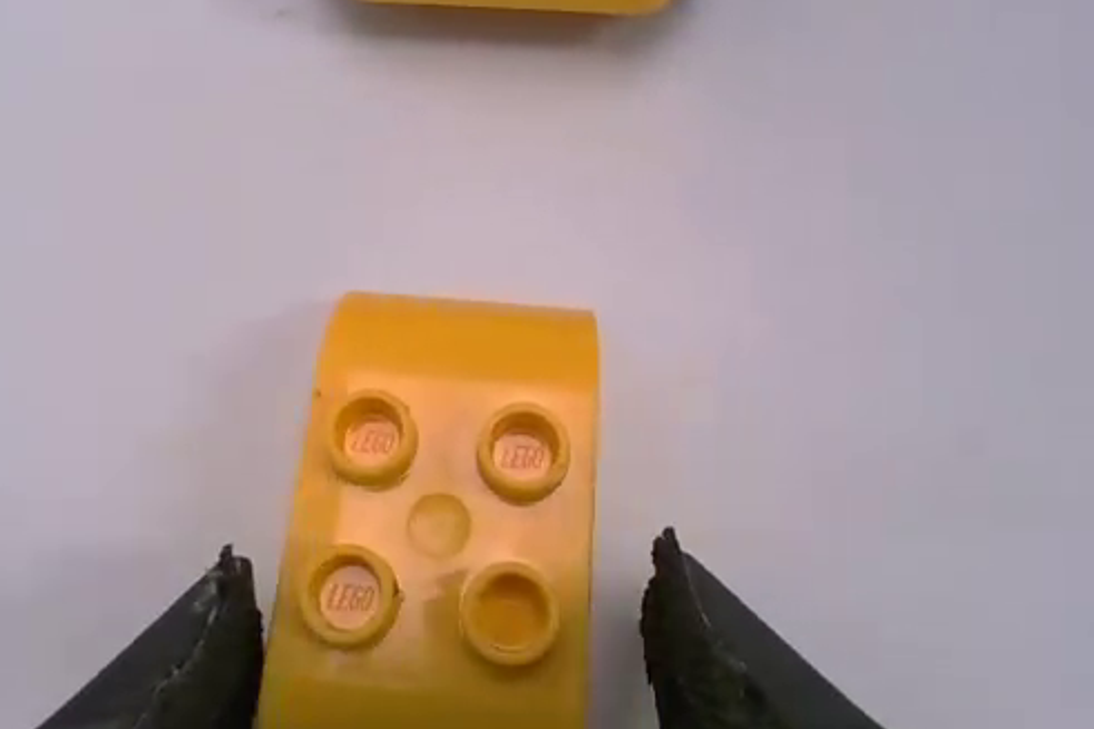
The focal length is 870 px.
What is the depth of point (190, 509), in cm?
11.3
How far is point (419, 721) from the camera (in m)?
0.080
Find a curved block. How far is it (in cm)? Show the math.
Pixel: (437, 527)
Edge pixels: (283, 553), (588, 565)
Apparent span = √((588 − 283)² + (565 − 553)²) = 305 px
Actual span ≈ 3.0 cm
Depth = focal length × actual span / apparent span = 870 × 3.0 / 305 = 8.6 cm
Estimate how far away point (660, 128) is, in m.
0.133
